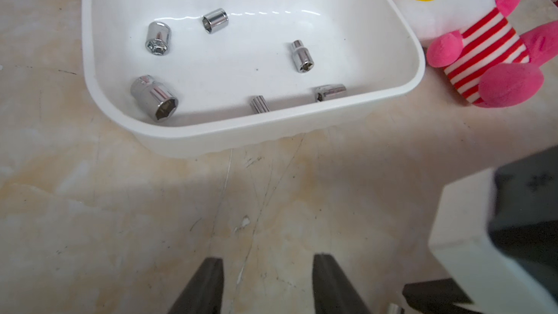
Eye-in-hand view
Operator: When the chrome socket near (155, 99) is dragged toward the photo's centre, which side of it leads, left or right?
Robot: right
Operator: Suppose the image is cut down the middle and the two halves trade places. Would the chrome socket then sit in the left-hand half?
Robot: no
